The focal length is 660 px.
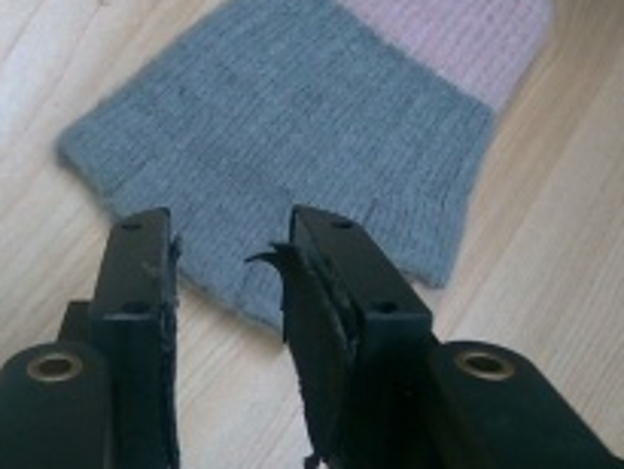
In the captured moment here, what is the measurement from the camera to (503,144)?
9.69 inches

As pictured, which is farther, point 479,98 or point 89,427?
point 479,98

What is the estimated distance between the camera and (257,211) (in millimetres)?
194

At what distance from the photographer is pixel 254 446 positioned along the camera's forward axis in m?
0.18

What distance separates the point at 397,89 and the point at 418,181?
0.03 m

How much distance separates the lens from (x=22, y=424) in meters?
0.06

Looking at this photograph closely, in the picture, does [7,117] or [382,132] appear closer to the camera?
[7,117]

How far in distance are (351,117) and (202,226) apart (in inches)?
2.53

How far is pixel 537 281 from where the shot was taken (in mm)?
232

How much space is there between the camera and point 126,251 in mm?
94

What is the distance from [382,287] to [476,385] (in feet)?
0.06

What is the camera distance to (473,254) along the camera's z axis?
0.742ft

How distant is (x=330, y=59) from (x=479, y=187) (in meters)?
0.07

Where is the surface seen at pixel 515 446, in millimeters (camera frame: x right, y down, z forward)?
(19, 20, 66)

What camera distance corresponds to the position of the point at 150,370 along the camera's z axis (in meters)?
0.08

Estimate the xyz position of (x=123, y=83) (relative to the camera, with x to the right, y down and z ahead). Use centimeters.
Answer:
(-5.8, -4.6, 19.9)

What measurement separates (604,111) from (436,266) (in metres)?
0.10

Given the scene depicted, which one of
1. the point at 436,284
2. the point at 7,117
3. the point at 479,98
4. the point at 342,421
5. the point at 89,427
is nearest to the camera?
the point at 89,427

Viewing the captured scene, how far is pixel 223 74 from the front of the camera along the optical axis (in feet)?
0.68

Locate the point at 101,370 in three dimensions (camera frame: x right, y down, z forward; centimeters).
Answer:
(-2.4, 1.5, 7.2)

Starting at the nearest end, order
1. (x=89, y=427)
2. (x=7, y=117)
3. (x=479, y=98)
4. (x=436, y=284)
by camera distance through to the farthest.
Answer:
1. (x=89, y=427)
2. (x=7, y=117)
3. (x=436, y=284)
4. (x=479, y=98)

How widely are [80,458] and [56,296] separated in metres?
0.12

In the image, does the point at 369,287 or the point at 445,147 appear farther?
the point at 445,147
